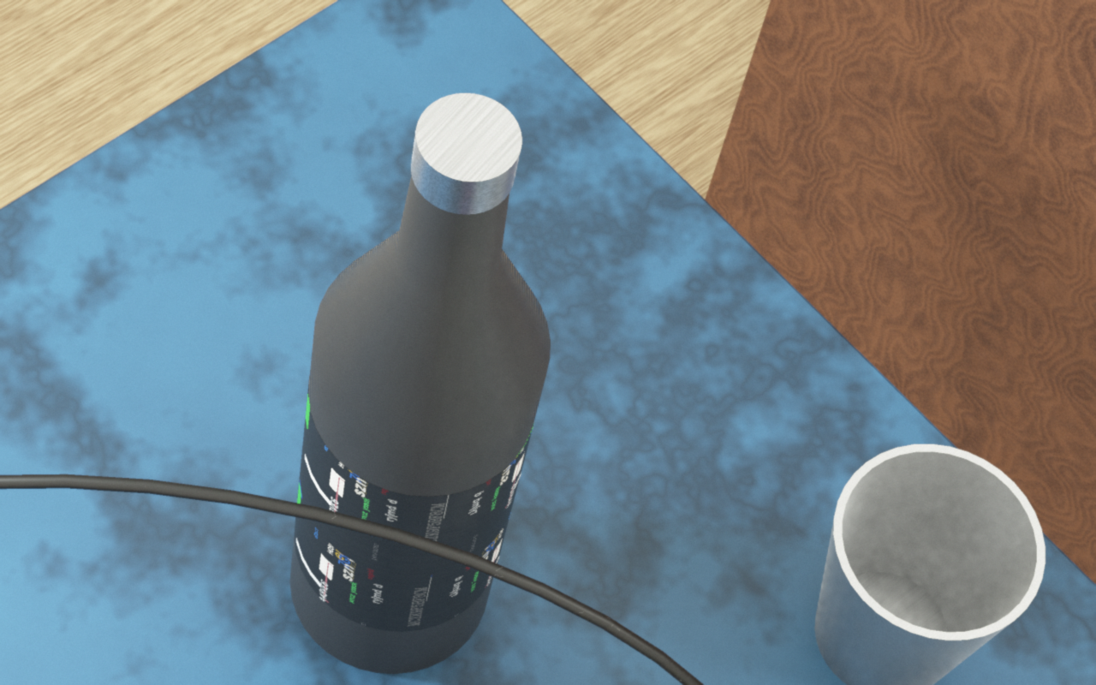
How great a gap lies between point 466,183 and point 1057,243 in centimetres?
78.5

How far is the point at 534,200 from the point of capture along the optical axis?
1079mm

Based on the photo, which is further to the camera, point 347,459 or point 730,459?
point 730,459

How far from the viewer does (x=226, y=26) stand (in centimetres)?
197.4

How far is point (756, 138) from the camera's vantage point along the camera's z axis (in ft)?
5.320

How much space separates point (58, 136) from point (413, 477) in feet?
3.748

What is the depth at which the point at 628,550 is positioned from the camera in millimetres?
1004

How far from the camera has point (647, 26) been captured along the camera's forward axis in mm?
2025

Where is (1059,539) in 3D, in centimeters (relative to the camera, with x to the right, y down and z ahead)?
(31.9, 12.3, 160.9)

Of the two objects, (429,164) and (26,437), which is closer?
(429,164)

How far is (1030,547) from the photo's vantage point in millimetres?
936

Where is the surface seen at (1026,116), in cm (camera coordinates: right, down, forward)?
(25.9, -12.2, 140.0)

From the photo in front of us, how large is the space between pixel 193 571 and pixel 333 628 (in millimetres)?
66

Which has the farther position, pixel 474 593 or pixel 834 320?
pixel 834 320

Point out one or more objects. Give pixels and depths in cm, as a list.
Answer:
- bottle [420, 405]: 79.6 cm

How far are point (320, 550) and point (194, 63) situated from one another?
1103mm

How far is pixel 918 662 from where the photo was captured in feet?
3.074

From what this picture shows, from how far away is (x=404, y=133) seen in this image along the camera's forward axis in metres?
1.088
